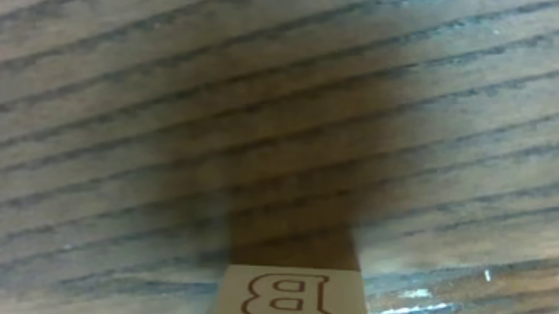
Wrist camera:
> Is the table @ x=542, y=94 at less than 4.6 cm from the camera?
No.
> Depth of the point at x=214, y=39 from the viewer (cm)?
About 10.6 cm from the camera.
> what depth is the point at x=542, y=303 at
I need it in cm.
It's roughly 11.1 cm from the lens.
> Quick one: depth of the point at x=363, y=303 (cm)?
Somewhere near 9.6 cm.
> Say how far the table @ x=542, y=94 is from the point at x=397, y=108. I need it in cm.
My estimate is 3.1 cm.
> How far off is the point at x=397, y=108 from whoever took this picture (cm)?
10.5 cm from the camera.
